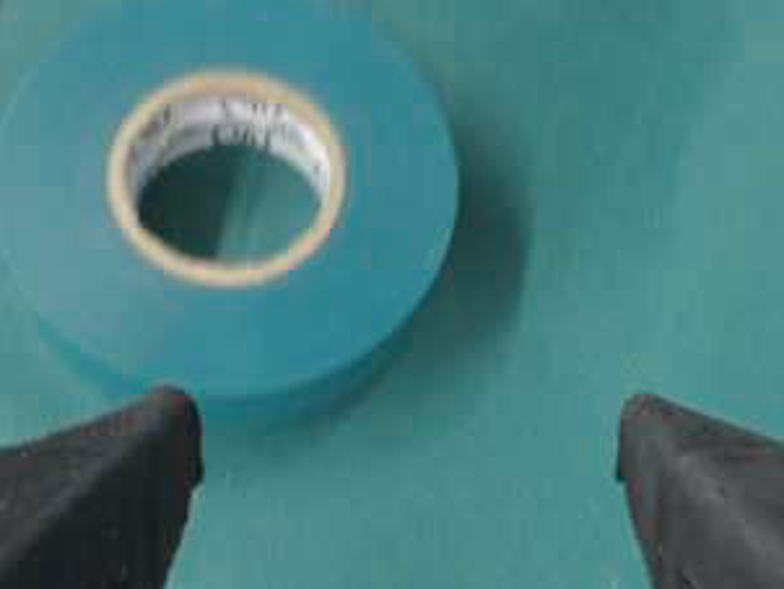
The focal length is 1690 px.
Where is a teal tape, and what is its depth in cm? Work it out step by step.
Position in the image: (203, 66)
Endpoints: (17, 98), (428, 284)
Span in the image = √((428 − 17)² + (284 − 98)²) = 451 px
Actual span ≈ 7.1 cm
Distance = focal length × actual span ÷ span in the image = 1690 × 7.1 ÷ 451 = 26.6 cm
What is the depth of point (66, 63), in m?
0.265
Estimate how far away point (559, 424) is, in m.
0.270
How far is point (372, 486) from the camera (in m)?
0.264
